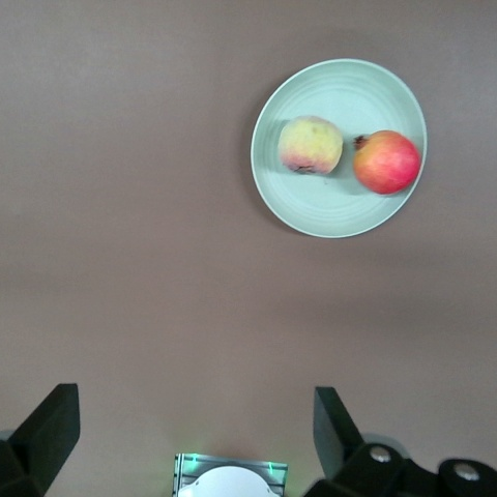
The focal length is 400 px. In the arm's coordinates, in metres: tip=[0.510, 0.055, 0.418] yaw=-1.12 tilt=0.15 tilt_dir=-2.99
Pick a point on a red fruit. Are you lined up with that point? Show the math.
Red fruit: pixel (385, 161)
Where the gripper would land: (228, 217)
Gap right in the picture: about 0.190 m
Gap up in the picture: about 0.079 m
Picture right, in the arm's axes = (cos(yaw), sin(yaw)) = (cos(-1.12), sin(-1.12)) = (0.436, -0.900)
Picture up, in the arm's axes = (-sin(yaw), cos(yaw)) = (0.900, 0.436)
Move = gap right * picture right + gap up * picture up = 0.190 * (0.436, -0.900) + 0.079 * (0.900, 0.436) = (0.154, -0.137) m
New position = tip + move = (0.510, 0.055) + (0.154, -0.137) = (0.664, -0.082) m
Distance to move = sqrt(0.154^2 + (-0.137)^2) = 0.206 m
Lined up (within 0.02 m)? 0.206 >= 0.02, so no
